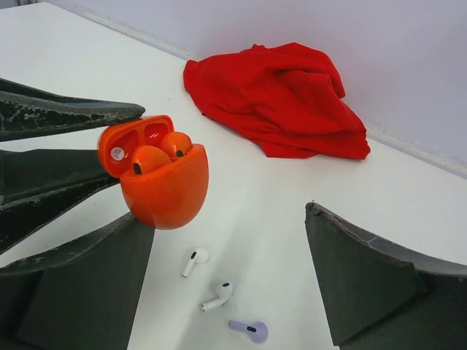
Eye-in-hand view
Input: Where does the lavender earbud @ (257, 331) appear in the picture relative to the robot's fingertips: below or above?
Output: Below.
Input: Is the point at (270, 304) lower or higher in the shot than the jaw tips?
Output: Lower.
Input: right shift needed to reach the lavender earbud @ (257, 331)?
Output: Yes.
